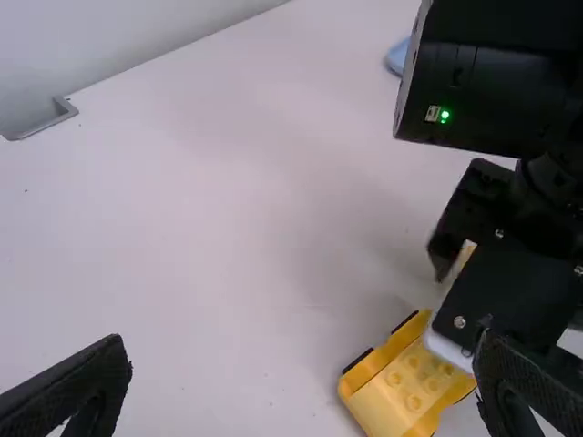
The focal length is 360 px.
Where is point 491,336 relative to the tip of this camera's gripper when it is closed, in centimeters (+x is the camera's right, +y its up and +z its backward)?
(4.7, 0.6, 0.7)

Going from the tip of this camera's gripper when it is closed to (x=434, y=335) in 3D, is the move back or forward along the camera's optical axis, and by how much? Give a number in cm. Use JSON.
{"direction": "forward", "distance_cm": 8.8}

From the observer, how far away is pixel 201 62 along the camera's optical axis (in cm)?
43.2

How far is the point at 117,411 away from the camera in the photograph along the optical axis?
3.52 inches

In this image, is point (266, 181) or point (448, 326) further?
point (266, 181)

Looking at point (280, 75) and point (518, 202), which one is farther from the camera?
point (280, 75)

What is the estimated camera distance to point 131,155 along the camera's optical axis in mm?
330

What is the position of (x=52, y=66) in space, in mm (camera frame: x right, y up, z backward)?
(-250, 157, -356)

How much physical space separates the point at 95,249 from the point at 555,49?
0.297 m

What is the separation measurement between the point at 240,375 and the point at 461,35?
22.3 centimetres

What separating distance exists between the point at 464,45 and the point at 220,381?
22.6 centimetres

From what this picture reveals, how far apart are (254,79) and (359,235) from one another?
239 mm

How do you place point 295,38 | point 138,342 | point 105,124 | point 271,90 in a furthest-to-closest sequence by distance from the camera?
point 295,38, point 271,90, point 105,124, point 138,342

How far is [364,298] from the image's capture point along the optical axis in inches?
11.16

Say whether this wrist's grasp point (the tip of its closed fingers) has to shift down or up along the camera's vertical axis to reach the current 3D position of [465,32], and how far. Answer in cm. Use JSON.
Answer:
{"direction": "up", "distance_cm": 10.0}

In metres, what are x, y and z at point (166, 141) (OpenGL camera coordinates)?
(-0.130, 0.079, -0.346)

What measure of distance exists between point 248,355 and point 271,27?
1.490 ft

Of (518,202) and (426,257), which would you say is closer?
(518,202)

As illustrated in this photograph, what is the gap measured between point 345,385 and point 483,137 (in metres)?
0.167

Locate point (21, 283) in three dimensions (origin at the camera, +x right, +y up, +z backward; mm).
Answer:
(-195, -43, -247)

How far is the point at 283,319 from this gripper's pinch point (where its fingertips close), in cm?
17.2

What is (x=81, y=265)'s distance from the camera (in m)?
0.261

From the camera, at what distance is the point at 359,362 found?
22.8 cm

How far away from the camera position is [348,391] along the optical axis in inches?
8.72

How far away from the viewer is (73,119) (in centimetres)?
34.5

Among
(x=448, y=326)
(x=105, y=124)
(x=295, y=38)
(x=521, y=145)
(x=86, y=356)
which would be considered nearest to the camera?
(x=86, y=356)

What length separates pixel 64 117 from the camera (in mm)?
344
